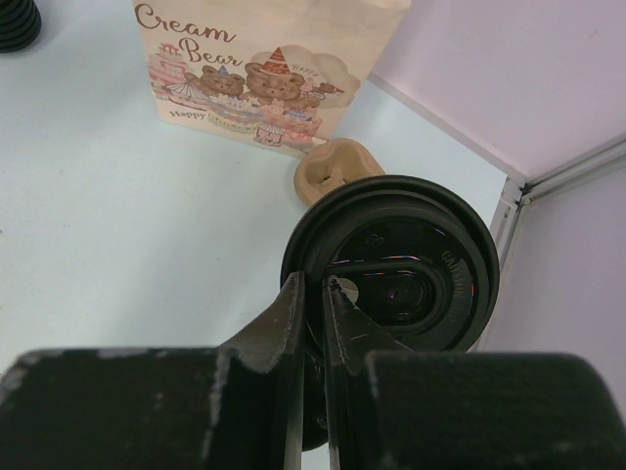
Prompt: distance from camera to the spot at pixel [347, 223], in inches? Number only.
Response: 5.5

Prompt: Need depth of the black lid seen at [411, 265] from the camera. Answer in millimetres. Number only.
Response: 144

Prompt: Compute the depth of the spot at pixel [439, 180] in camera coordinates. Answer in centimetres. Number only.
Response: 58.2

